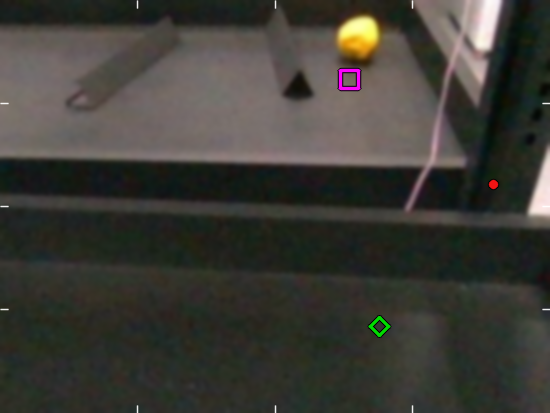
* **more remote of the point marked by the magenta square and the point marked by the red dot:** the point marked by the magenta square
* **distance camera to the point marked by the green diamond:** 80.3 centimeters
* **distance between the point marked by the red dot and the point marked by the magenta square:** 50.8 centimeters
